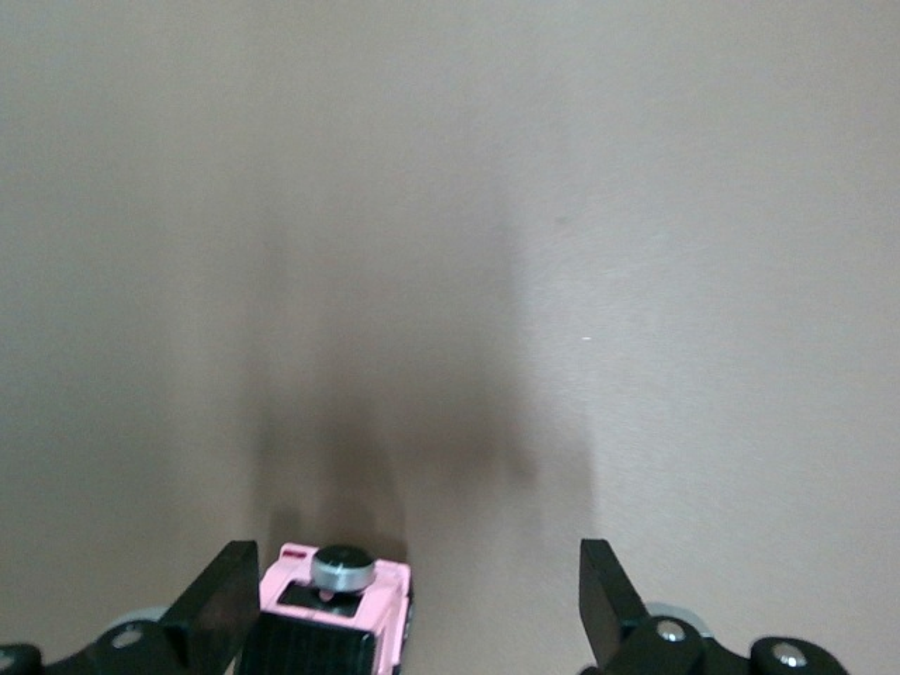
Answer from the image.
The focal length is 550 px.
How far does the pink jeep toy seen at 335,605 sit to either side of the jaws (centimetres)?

2.5 centimetres left.

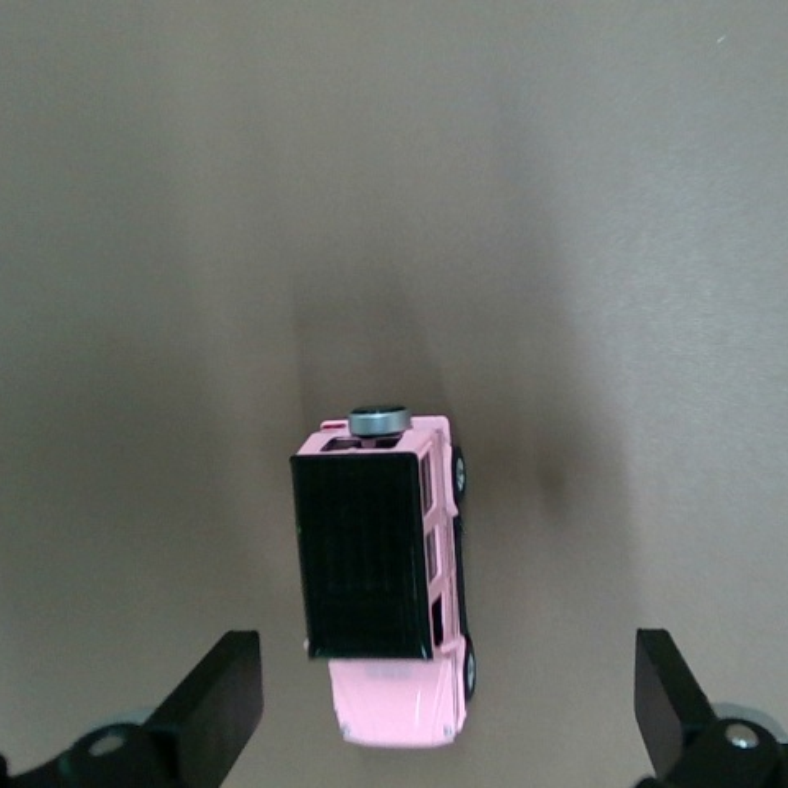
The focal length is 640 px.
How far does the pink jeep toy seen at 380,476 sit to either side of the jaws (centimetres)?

2.3 centimetres left.

